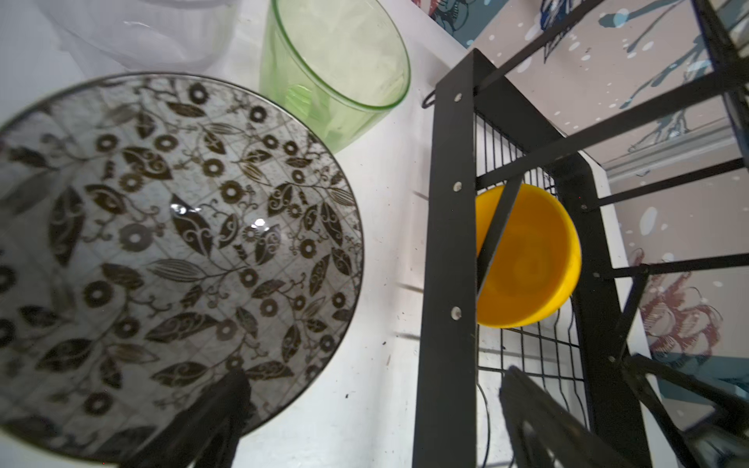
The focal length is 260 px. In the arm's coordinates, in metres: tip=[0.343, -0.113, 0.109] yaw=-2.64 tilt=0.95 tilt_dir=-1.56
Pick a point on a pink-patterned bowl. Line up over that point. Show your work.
Pink-patterned bowl: pixel (174, 250)
Going straight down, the gripper lands at: (287, 357)
Gap right in the picture ≈ -0.068 m
Gap up in the picture ≈ 0.049 m
Picture right, in the arm's axes = (cos(yaw), sin(yaw)) = (cos(-2.64), sin(-2.64)) = (-0.877, -0.481)
Picture up, in the arm's axes = (-sin(yaw), cos(yaw)) = (0.481, -0.877)
Move = gap right × picture right + gap up × picture up = -0.068 × (-0.877, -0.481) + 0.049 × (0.481, -0.877) = (0.083, -0.010) m
Target = tip + move = (0.343, -0.113) + (0.083, -0.010) = (0.426, -0.123) m
Length of the move = √(0.083² + (-0.010)²) = 0.084 m
Lined up before moving (within 0.02 m)? 0.084 ≥ 0.02, so no
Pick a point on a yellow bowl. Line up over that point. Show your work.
Yellow bowl: pixel (531, 259)
Going straight down, the gripper lands at: (287, 357)
Gap right in the picture ≈ 0.158 m
Gap up in the picture ≈ 0.061 m
Picture right, in the arm's axes = (cos(yaw), sin(yaw)) = (cos(-2.64), sin(-2.64)) = (-0.877, -0.481)
Picture up, in the arm's axes = (-sin(yaw), cos(yaw)) = (0.481, -0.877)
Move = gap right × picture right + gap up × picture up = 0.158 × (-0.877, -0.481) + 0.061 × (0.481, -0.877) = (-0.109, -0.129) m
Target = tip + move = (0.343, -0.113) + (-0.109, -0.129) = (0.234, -0.242) m
Length of the move = √((-0.109)² + (-0.129)²) = 0.169 m
Lined up before moving (within 0.02 m)? 0.169 ≥ 0.02, so no
